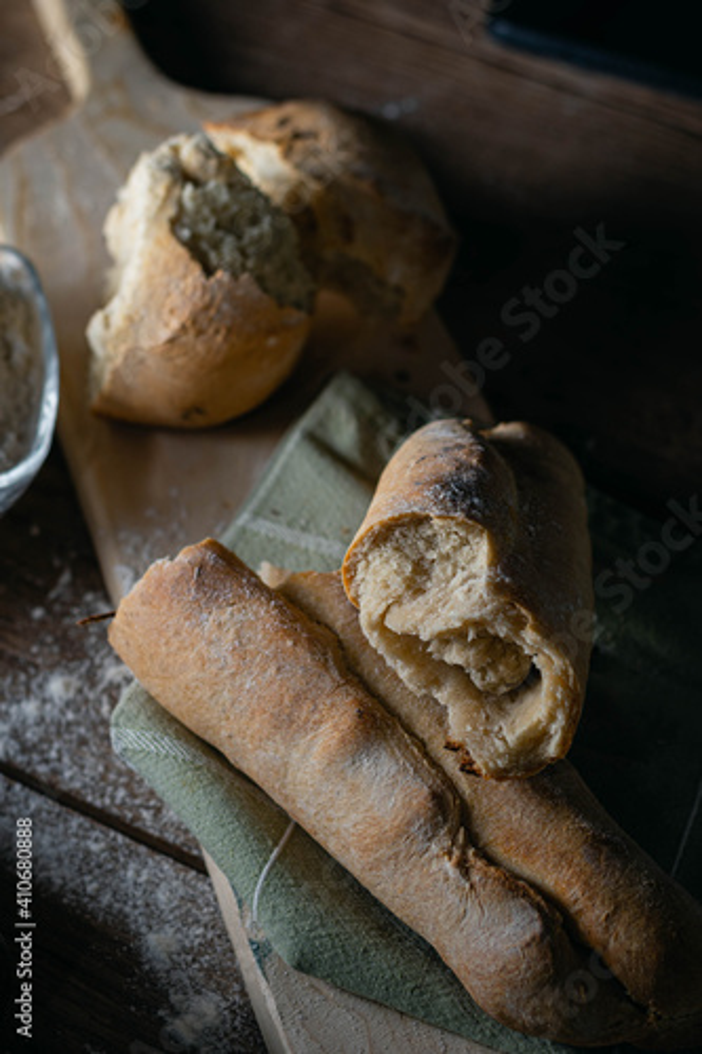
What's the actual width across the elongated bread loaf @ 483,589? Reply in plain English. 7.0 centimeters or so.
What's the depth of the elongated bread loaf @ 483,589 in this frame? Reply in plain English. The camera is 46.9 centimeters from the elongated bread loaf @ 483,589.
Compute the depth of the round rustic bread loaf @ 197,294 in camera coordinates. Reply in plain English. Roughly 56.5 centimeters from the viewpoint.
